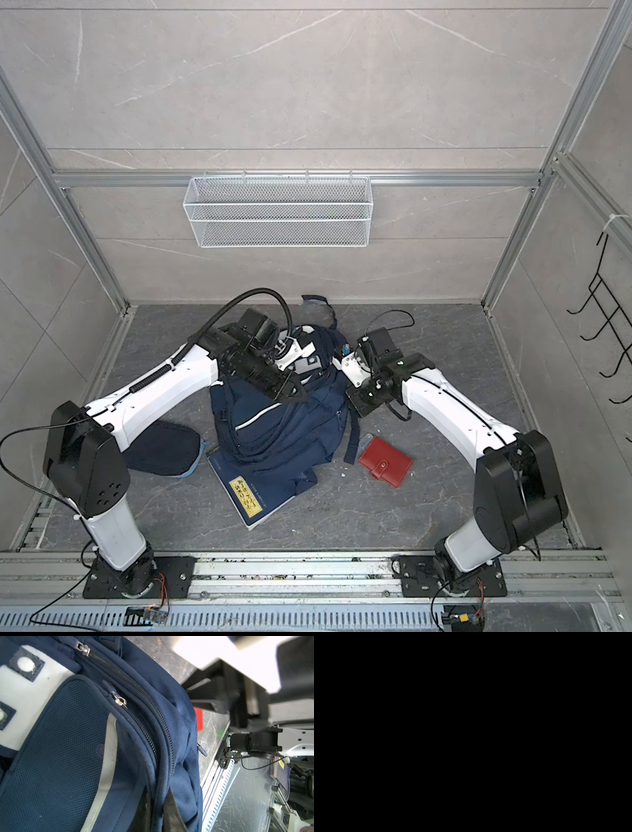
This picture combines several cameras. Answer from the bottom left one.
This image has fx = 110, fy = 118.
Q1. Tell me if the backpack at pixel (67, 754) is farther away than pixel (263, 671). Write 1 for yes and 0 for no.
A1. 1

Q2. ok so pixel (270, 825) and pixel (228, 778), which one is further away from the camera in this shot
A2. Pixel (270, 825)

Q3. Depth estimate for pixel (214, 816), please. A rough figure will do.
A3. 0.39 m

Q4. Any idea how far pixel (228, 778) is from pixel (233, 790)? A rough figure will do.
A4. 0.06 m

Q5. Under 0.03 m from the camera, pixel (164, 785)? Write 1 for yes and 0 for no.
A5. 0

